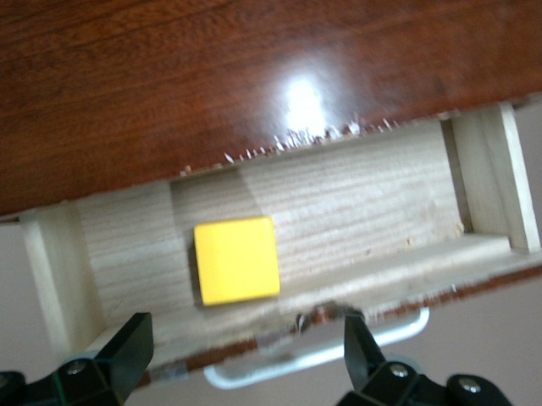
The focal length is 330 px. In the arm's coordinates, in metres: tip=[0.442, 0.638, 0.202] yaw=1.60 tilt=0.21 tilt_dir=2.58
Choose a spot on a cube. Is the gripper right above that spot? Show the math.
Cube: at (236, 260)
Spot straight below the gripper: (247, 300)
Offset right in the image ≈ -0.006 m
Offset up in the image ≈ 0.027 m
Image right, in the arm's axes = (cos(yaw), sin(yaw)) = (cos(1.60), sin(1.60)) = (-0.029, 1.000)
Image up, in the arm's axes = (-sin(yaw), cos(yaw)) = (-1.000, -0.029)
Move = offset right × image right + offset up × image up = -0.006 × (-0.029, 1.000) + 0.027 × (-1.000, -0.029) = (-0.027, -0.007) m
Target = tip + move = (0.442, 0.638) + (-0.027, -0.007) = (0.415, 0.631) m
Distance to move = √((-0.027)² + (-0.007)²) = 0.028 m
Lined up (within 0.02 m)? 0.028 ≥ 0.02, so no
